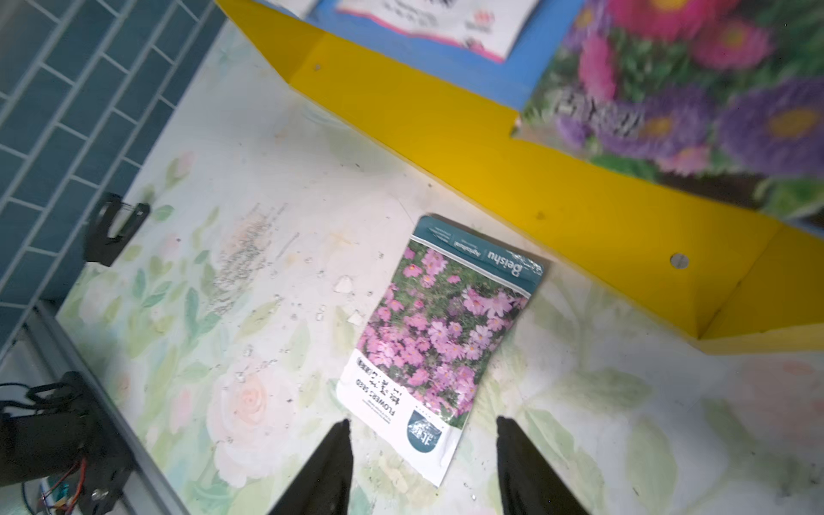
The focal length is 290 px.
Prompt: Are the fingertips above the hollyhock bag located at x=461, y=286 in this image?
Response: no

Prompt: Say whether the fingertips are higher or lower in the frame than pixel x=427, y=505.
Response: higher

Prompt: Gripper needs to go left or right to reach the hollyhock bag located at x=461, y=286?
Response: right

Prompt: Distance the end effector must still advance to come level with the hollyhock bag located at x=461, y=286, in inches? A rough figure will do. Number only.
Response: 6

